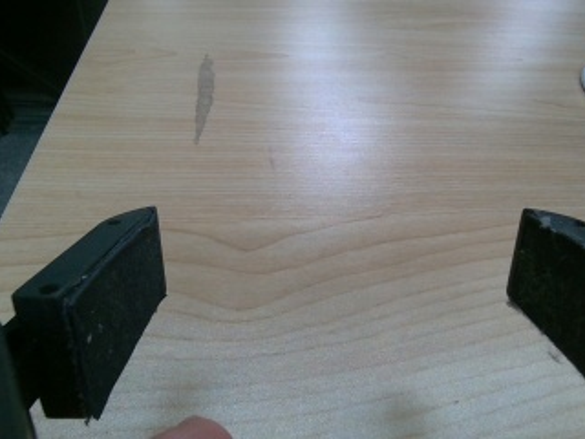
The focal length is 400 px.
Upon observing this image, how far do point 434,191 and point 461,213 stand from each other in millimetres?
16

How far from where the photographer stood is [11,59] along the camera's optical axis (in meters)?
1.150

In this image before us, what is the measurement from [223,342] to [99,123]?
0.133 metres

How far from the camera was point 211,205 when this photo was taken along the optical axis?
0.163m

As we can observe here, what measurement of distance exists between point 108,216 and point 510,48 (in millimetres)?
307

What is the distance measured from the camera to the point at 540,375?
12.3 cm

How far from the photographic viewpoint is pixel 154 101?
0.211 meters

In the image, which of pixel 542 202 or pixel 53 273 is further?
pixel 542 202

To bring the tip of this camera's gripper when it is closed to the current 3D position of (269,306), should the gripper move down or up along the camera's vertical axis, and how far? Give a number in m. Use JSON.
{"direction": "down", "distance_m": 0.022}

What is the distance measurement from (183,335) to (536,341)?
11.6 centimetres

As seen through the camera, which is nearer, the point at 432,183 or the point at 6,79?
the point at 432,183

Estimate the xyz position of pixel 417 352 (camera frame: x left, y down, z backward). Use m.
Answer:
(-0.040, 0.042, -0.126)

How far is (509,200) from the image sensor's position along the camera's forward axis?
0.180m

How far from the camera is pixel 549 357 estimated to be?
127 mm

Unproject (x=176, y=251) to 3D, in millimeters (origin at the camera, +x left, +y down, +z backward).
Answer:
(43, 12, -146)

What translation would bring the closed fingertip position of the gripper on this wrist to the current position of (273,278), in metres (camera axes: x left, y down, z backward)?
(0.017, 0.014, -0.028)

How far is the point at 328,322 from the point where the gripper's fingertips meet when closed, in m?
0.032

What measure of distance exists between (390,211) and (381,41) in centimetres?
17.3

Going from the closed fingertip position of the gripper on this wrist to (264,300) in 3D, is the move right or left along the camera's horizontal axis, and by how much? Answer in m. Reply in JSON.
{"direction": "left", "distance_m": 0.020}

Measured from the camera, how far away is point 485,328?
13.3 cm

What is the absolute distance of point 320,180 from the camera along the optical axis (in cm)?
17.9

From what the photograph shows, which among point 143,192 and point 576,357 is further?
point 143,192

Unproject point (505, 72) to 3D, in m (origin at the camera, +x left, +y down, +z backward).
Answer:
(-0.146, -0.101, -0.269)

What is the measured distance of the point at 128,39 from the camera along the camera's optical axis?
25.7 centimetres

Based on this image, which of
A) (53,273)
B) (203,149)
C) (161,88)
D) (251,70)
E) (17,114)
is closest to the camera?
(53,273)

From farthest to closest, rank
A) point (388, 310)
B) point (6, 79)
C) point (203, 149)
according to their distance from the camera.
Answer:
point (6, 79)
point (203, 149)
point (388, 310)
